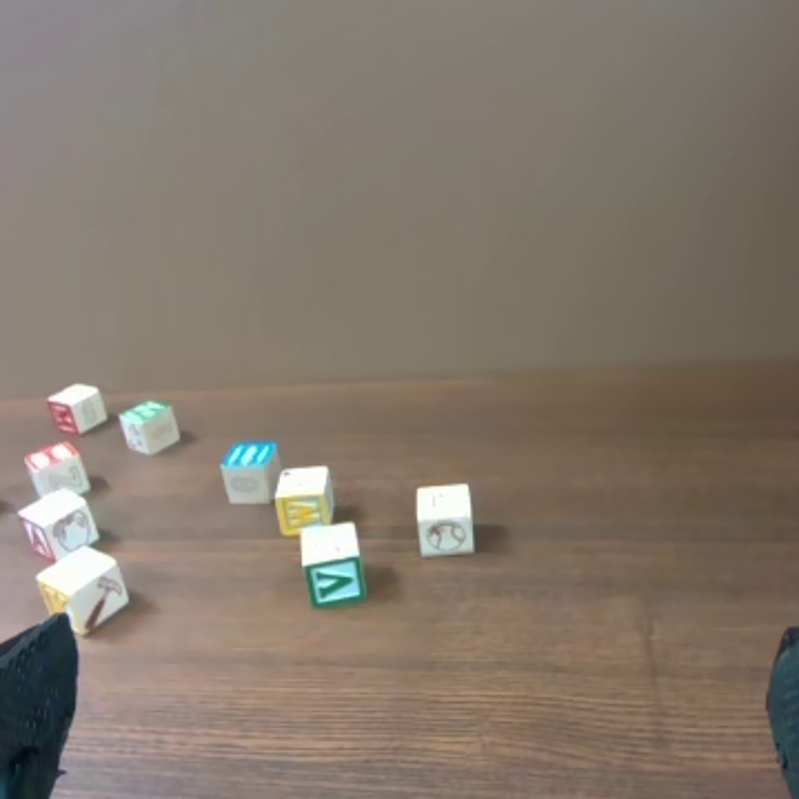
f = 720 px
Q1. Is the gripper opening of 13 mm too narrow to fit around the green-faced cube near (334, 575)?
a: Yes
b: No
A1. a

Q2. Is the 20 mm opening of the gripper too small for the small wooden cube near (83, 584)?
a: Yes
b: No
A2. a

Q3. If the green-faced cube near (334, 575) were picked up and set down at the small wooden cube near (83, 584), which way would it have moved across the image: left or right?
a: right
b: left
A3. b

